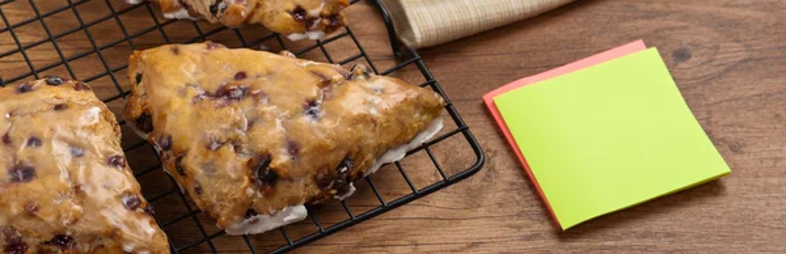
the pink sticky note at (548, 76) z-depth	677mm
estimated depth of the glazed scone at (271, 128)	581mm
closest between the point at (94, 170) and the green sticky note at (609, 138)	the point at (94, 170)
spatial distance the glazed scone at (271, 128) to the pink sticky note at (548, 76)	150mm
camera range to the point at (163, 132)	584mm
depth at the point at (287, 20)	620mm
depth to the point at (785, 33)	699mm
